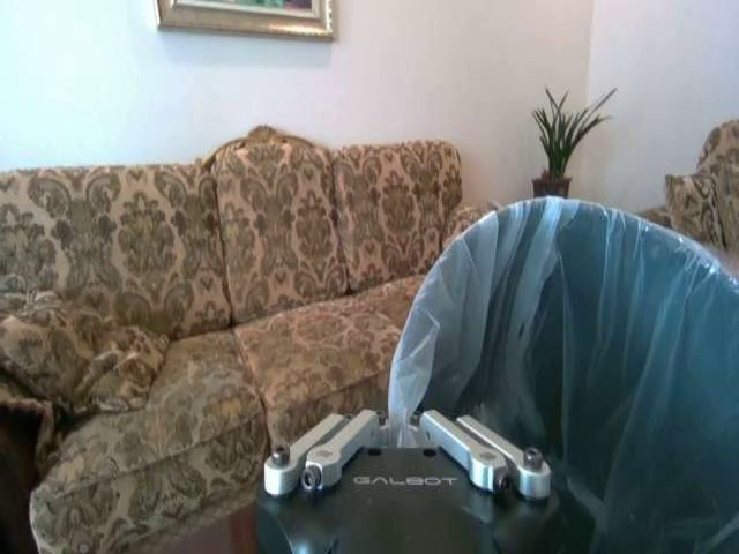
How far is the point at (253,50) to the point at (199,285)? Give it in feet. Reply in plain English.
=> My estimate is 2.9 feet.
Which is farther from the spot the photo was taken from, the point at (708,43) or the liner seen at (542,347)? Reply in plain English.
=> It would be the point at (708,43).
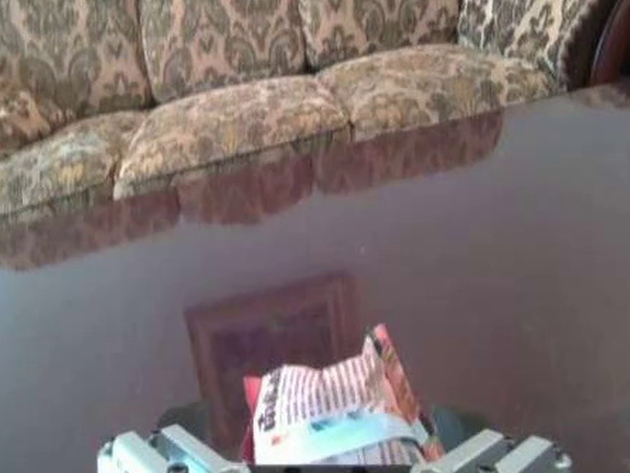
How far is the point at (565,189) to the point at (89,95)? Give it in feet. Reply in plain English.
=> My estimate is 4.7 feet.
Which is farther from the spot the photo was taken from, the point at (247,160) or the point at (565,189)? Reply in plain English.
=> It would be the point at (247,160).
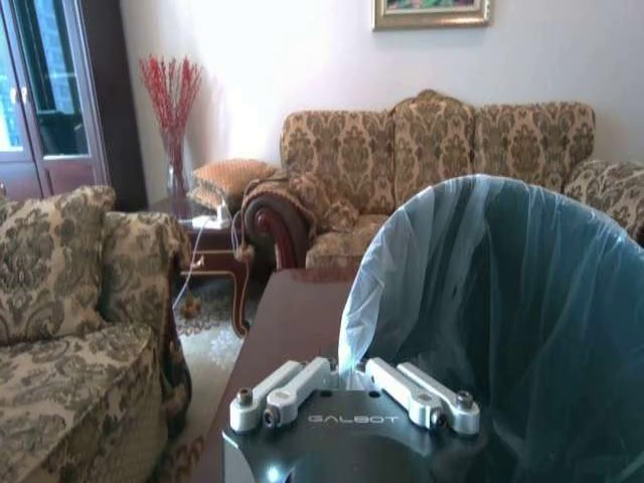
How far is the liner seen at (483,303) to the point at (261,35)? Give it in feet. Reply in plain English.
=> My estimate is 8.0 feet.
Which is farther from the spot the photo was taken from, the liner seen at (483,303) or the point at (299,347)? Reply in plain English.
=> It would be the point at (299,347).
